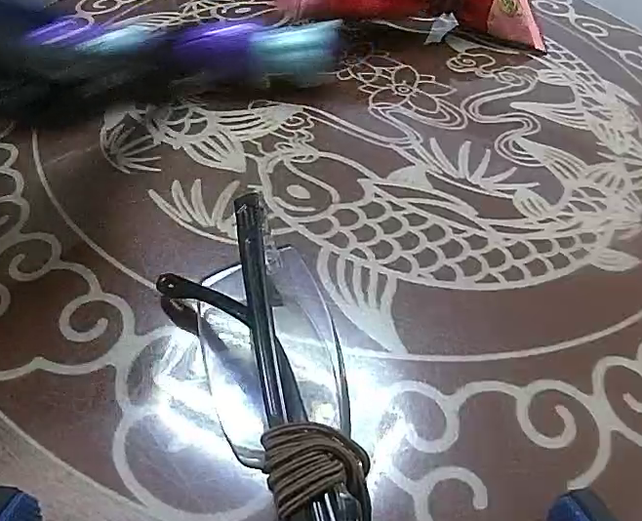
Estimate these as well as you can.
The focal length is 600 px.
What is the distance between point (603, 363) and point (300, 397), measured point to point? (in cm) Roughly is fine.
7

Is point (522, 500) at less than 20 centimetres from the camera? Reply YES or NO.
YES

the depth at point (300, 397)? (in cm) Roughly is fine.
12

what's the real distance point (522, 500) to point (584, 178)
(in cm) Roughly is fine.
11

